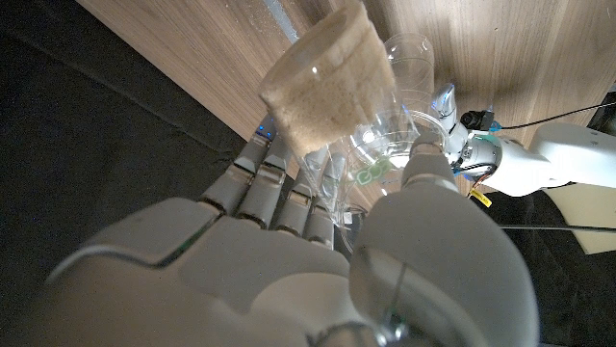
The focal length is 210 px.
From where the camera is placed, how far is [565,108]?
44.4 centimetres

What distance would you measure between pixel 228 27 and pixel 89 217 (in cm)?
34.2

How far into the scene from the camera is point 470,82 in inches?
16.06

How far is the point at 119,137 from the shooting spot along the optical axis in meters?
0.357

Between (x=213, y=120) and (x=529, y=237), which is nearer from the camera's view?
(x=213, y=120)

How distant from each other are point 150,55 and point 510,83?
2.243 ft

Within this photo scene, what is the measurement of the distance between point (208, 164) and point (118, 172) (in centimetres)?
15.7

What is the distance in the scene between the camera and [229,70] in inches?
16.70

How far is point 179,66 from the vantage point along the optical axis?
42.2 cm

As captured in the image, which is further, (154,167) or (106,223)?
(154,167)

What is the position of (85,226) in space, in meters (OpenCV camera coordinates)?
(-0.323, 0.059, 0.304)

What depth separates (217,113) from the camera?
52.3cm

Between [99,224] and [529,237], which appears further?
[529,237]

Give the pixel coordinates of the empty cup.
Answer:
(409, 53)

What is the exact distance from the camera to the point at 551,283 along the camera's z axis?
3.012ft

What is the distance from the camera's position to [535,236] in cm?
101.5

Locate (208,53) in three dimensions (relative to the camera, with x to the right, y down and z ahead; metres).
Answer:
(-0.192, -0.218, 0.396)

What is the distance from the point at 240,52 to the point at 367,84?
0.378 metres
